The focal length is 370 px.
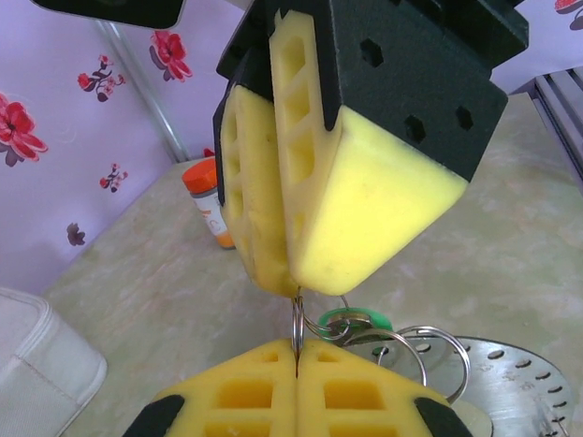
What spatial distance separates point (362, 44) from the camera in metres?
0.07

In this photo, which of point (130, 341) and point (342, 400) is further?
point (130, 341)

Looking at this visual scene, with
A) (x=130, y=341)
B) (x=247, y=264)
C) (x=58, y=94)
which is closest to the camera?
(x=247, y=264)

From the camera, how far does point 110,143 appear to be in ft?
2.40

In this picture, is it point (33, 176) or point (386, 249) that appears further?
point (33, 176)

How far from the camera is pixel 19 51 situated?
594mm

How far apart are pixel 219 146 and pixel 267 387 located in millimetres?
83

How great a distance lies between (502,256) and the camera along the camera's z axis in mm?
321

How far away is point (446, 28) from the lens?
0.10 meters

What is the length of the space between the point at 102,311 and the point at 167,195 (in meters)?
0.29

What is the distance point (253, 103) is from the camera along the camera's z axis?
0.369 feet

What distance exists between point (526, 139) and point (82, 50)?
0.76 metres

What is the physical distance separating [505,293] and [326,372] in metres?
0.28

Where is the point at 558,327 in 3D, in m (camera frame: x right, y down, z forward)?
(0.188, 0.077, 0.255)

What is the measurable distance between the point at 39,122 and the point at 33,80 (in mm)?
70

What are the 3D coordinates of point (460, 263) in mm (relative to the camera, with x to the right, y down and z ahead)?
(154, 41, 332)

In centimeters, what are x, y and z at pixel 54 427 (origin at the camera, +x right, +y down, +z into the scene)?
(-21.0, 18.5, 32.2)

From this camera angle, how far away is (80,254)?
25.55 inches

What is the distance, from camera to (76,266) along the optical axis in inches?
23.52

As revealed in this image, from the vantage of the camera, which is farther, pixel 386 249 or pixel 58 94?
pixel 58 94

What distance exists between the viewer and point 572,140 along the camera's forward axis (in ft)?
1.37

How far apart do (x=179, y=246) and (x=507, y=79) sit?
58.2cm

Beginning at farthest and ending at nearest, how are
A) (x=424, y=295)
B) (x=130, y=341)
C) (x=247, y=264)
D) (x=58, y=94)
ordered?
(x=58, y=94) > (x=130, y=341) > (x=424, y=295) > (x=247, y=264)
